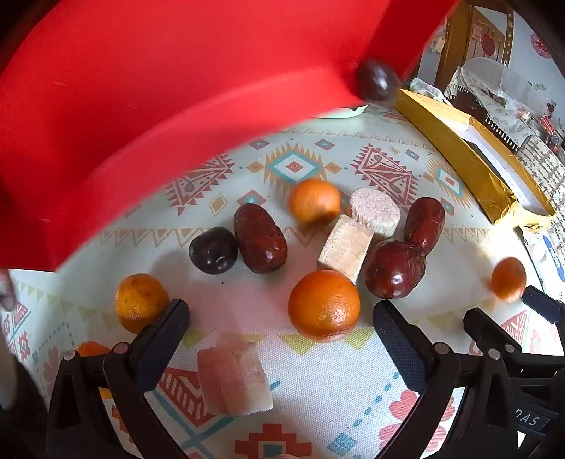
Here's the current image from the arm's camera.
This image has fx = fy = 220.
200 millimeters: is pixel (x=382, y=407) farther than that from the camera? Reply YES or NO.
NO
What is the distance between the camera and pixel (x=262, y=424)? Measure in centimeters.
Roughly 7.6 centimeters from the viewpoint.
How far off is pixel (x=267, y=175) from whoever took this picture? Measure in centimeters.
About 18.1 centimeters.
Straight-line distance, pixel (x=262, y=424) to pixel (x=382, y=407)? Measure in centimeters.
Around 6.2 centimeters.
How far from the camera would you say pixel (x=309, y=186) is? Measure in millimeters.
Depth: 134 millimeters.
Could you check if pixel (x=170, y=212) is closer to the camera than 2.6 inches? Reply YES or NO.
NO
